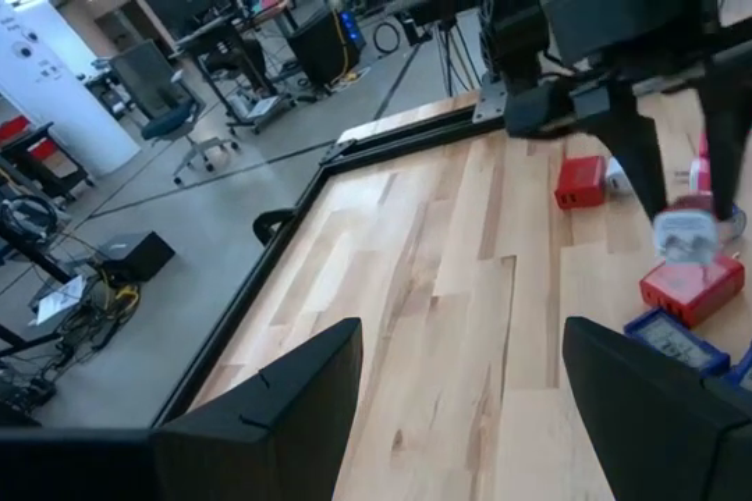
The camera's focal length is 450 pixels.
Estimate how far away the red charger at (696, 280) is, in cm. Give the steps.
Actual span ≈ 5.9 cm
Edge pixels: (662, 307), (727, 257)
Span in pixels = √((727 - 662)² + (307 - 257)²) = 82 px
Distance = focal length · actual span / span in pixels = 450 · 5.9 / 82 = 32.4 cm
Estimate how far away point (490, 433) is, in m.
0.336
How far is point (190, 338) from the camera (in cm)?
235.9
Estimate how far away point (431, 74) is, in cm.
380.2
